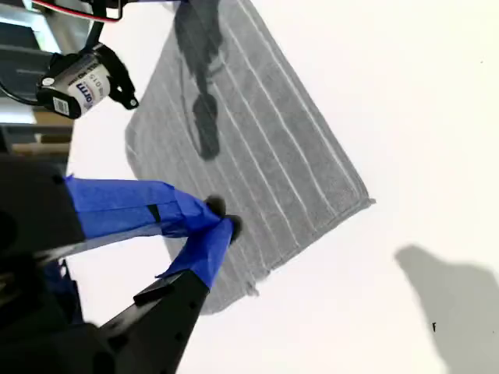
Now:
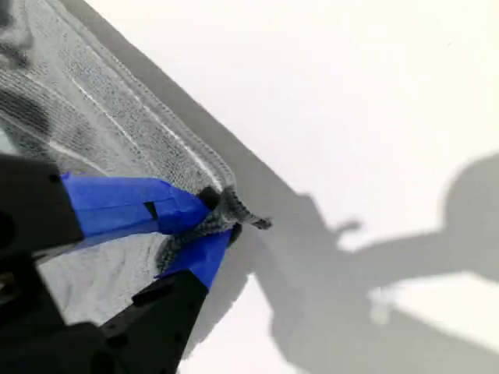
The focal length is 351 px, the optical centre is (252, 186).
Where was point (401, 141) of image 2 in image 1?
[482, 143]
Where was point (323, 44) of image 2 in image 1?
[438, 70]
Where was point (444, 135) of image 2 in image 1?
out of view
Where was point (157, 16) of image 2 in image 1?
[329, 42]
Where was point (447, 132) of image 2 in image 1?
out of view
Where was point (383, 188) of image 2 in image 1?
[464, 175]
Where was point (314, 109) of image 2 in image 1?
[424, 114]
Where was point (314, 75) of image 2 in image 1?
[428, 91]
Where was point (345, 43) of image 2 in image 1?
[453, 71]
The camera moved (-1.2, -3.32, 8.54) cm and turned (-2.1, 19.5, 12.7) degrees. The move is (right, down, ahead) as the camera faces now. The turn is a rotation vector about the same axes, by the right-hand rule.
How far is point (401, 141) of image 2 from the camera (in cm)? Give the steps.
Match in image 1: (482, 143)
Lens distortion: small
Corrected for the turn = (482, 143) rotated by (2.1, -19.5, -12.7) degrees = (326, 105)
Shift in x = 326 − 401 = -75 px
Pixels from centre = 326 − 252 = 74 px
Depth = (focal length × move right − pixels from centre × move ahead) / shift = (351 × (-1.2) − 74 × 8.54) / (-75) = (-421.2 − 631.96) / (-75) = -1053.16 / (-75) = 14.0 cm
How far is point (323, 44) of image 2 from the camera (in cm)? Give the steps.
Match in image 1: (438, 70)
Lens distortion: small
Corrected for the turn = (438, 70) rotated by (2.1, -19.5, -12.7) degrees = (279, 45)
Shift in x = 279 − 323 = -44 px
Pixels from centre = 279 − 252 = 27 px
Depth = (focal length × move right − pixels from centre × move ahead) / shift = (351 × (-1.2) − 27 × 8.54) / (-44) = (-421.2 − 230.58) / (-44) = -651.78 / (-44) = 14.8 cm
